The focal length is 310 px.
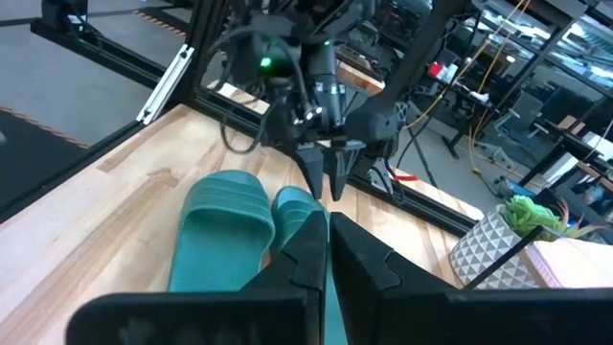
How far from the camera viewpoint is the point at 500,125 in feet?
14.835

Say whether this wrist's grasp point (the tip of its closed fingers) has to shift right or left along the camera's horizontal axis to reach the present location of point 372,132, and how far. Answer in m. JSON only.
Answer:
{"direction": "right", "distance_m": 0.068}

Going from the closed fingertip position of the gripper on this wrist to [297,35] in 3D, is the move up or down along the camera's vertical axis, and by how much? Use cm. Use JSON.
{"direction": "up", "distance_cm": 16.3}

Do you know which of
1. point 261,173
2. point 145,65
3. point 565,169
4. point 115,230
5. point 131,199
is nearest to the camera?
point 115,230

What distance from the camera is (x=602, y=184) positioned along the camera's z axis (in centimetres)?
292.7

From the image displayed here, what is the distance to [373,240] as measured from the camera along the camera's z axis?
0.083 m

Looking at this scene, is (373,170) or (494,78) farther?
(494,78)

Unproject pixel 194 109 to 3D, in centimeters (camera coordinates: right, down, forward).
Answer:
(-20.3, -11.5, 58.1)

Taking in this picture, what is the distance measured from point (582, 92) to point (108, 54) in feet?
17.287

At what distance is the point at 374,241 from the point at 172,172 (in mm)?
400

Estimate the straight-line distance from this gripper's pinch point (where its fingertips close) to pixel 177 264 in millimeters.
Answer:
239

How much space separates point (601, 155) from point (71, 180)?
4.441 m

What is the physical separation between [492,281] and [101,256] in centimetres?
48.9

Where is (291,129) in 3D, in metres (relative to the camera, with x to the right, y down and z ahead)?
(-0.015, -0.048, 0.363)

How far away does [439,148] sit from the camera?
13.865 feet

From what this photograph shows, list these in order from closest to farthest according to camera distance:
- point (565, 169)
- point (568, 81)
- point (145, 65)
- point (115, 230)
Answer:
1. point (115, 230)
2. point (145, 65)
3. point (565, 169)
4. point (568, 81)

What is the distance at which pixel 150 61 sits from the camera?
603 mm

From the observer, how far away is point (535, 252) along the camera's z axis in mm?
326

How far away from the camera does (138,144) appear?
1.452ft

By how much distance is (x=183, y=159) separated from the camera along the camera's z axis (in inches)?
18.12

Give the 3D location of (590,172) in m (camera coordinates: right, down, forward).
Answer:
(2.868, 0.007, 3.094)

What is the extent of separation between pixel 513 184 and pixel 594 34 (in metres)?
2.128

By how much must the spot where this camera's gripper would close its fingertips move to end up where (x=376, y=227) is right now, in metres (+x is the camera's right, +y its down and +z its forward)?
(0.117, 0.080, 0.440)

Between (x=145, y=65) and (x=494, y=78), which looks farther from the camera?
(x=494, y=78)

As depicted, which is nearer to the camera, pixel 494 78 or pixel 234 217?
pixel 234 217

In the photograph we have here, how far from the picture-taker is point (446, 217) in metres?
0.670

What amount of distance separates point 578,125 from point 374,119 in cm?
423.2
